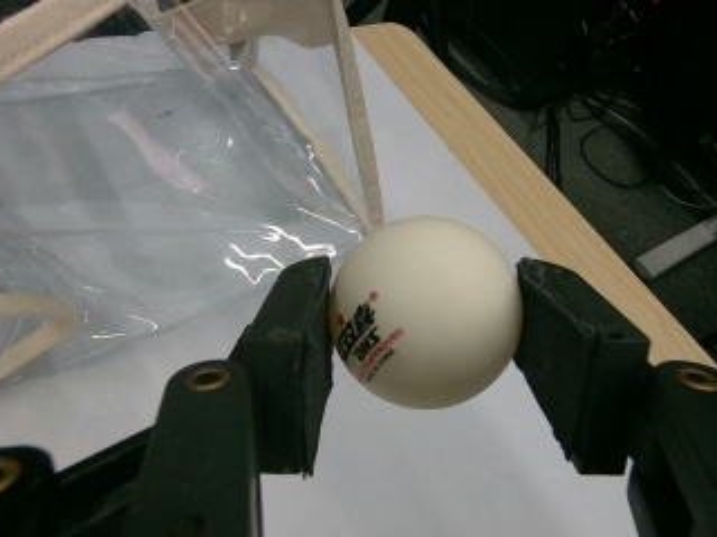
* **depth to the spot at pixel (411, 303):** 8.1 centimeters
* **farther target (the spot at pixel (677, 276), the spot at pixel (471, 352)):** The spot at pixel (677, 276)
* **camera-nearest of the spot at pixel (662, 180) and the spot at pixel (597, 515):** The spot at pixel (597, 515)
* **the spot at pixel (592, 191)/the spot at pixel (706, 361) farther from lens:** The spot at pixel (592, 191)
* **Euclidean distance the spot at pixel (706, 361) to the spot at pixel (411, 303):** 40.9 centimeters
